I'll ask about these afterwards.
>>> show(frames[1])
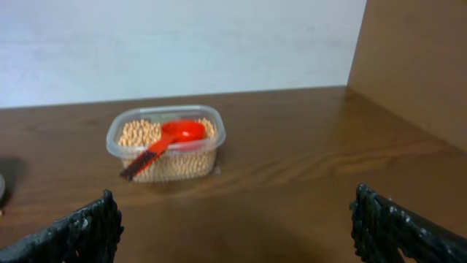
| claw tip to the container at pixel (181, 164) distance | 236 mm. |
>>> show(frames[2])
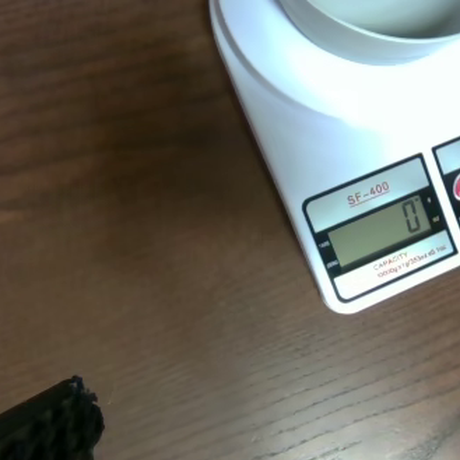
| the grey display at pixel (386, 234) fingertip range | 147 mm. |
